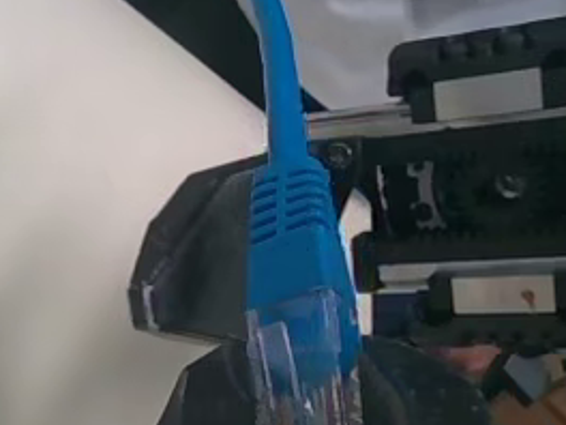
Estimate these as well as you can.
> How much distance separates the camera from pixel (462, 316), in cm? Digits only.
16.9
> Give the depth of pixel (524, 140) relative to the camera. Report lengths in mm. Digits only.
163
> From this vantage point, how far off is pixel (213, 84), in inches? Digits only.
28.2
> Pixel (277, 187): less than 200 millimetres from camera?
Yep.
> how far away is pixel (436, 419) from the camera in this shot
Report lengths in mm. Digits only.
76
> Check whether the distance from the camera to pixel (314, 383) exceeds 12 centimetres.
Nope.
